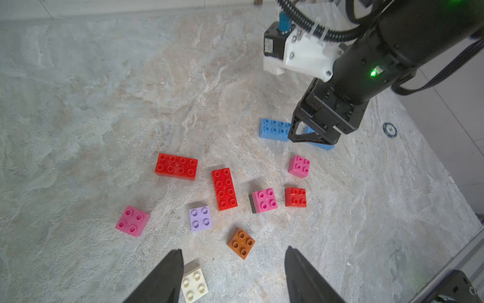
Prompt: From the spot where the gripper fingertips meet, where is the red square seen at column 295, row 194? I want three numbers in cm, along the camera axes x right, y down, z forward.
Response: 10.6, 0.9, 20.4

